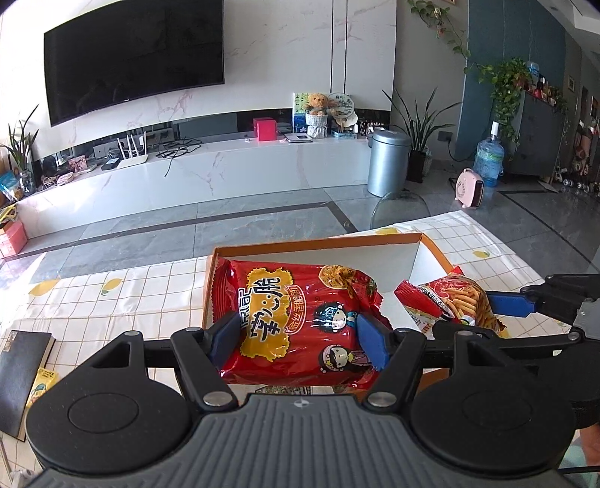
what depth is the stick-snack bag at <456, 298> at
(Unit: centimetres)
17.3
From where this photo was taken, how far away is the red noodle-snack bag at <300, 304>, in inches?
5.8
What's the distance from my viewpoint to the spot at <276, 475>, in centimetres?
4.2
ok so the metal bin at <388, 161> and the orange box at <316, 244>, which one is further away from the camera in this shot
metal bin
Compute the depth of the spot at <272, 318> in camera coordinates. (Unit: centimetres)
14.2
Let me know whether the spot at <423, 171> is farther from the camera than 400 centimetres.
No.
